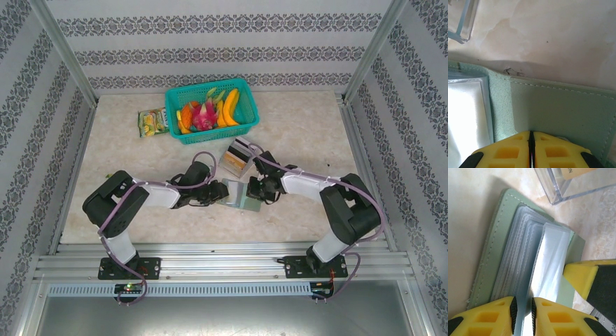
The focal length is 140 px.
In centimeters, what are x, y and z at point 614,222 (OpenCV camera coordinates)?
(20.7, -7.4, 36.0)

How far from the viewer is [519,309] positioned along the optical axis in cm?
9.6

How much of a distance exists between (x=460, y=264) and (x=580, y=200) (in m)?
0.154

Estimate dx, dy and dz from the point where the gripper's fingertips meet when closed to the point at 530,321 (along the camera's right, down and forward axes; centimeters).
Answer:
(0.5, 1.6, 0.8)

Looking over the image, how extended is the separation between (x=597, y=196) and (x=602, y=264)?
129 millimetres

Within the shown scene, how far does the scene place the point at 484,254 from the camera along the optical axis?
7.7 cm

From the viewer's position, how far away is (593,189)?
197 mm

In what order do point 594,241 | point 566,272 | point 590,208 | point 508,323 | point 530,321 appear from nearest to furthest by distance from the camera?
point 508,323
point 530,321
point 566,272
point 590,208
point 594,241

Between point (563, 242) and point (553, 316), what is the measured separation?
0.214 feet

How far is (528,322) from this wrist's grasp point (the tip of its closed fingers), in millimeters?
19

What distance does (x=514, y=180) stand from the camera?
86 mm

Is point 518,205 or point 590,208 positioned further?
point 590,208

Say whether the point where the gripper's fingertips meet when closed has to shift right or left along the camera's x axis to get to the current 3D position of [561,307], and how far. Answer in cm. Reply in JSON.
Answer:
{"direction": "right", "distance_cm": 2.2}

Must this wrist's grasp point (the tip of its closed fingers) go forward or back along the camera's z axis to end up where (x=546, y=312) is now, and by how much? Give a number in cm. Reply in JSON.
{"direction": "back", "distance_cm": 2.5}

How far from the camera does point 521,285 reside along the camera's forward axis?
0.304 feet

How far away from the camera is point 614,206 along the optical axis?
0.319 meters

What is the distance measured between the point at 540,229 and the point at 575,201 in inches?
3.30

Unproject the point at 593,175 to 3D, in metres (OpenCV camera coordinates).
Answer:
(0.081, -0.101, 0.187)

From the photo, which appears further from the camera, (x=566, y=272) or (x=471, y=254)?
(x=566, y=272)

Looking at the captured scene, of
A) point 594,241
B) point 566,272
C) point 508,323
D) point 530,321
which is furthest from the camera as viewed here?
point 594,241

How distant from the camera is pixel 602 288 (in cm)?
13.1

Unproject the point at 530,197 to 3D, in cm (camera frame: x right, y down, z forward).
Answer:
(-0.1, -3.9, 10.0)

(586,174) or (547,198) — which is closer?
(547,198)

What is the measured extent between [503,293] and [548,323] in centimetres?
3.8

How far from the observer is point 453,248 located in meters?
0.064

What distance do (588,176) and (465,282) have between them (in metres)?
0.185

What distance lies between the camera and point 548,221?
11.7 cm
